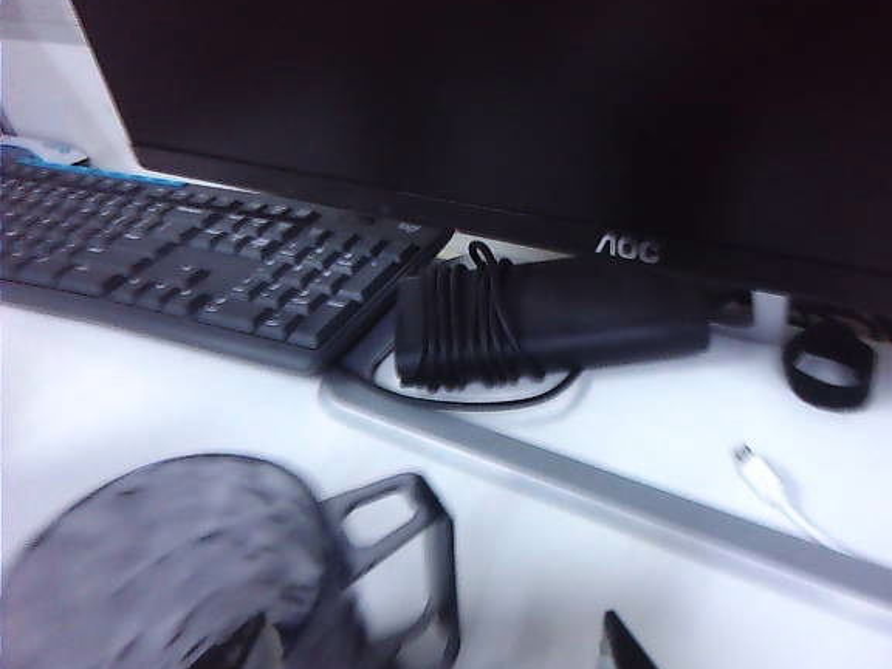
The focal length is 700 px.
does the gripper's pointing line pass within 3.7 cm of the black cup @ x=163, y=584
Reply YES or NO. -> NO
my fingertips and the keyboard @ x=202, y=267: how far apart, in cm? A rough figure will do. Just the number. -> 36
I need the approach-axis distance from the fingertips to the black cup @ x=163, y=584. Answer in cm. A rough figure will do. Just the number. -> 4
